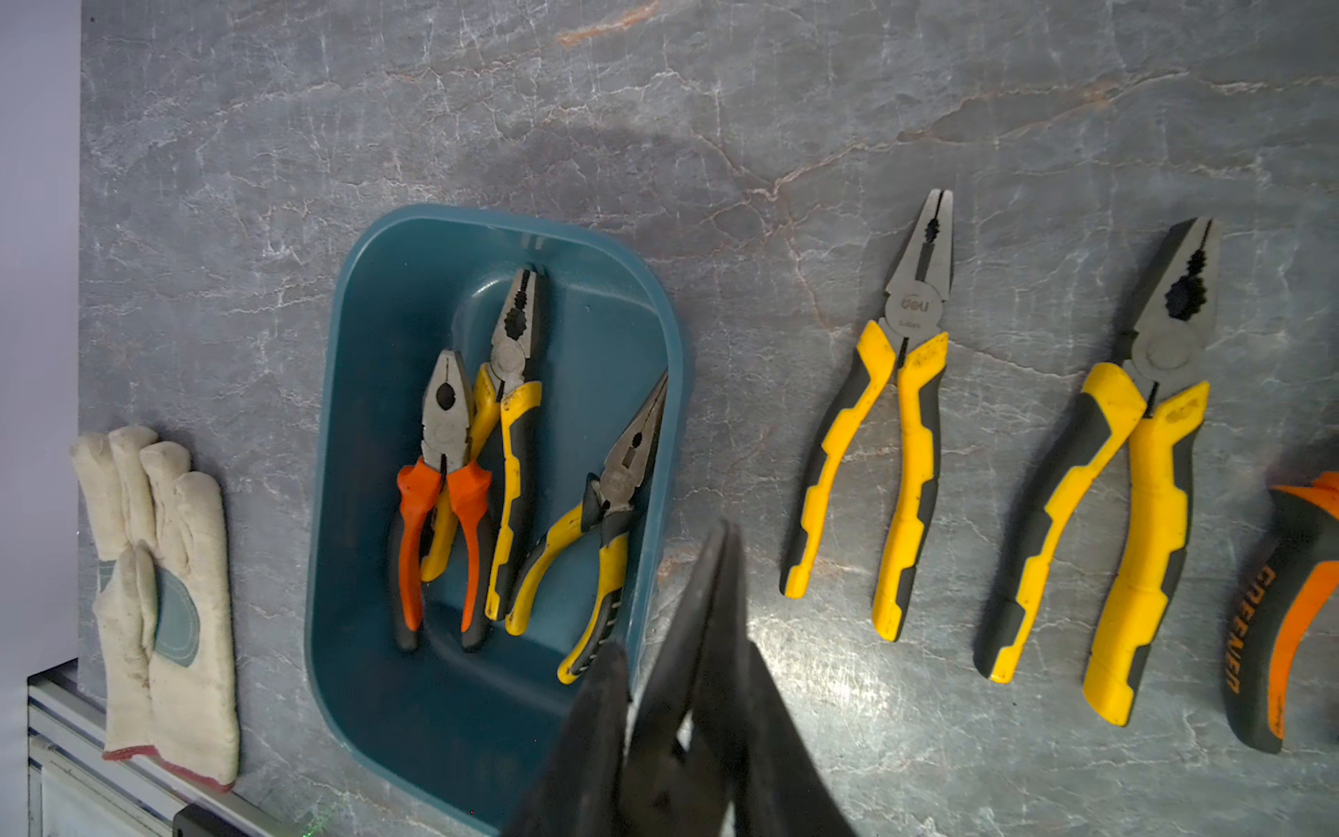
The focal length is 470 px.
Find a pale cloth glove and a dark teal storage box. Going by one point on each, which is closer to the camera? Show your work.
Pale cloth glove: at (155, 503), depth ≈ 34.5 cm
Dark teal storage box: at (448, 719), depth ≈ 25.3 cm
Depths: 25.3 < 34.5
Closer to the camera: dark teal storage box
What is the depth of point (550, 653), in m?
0.267
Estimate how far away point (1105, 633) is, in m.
0.184
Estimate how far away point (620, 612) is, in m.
0.247
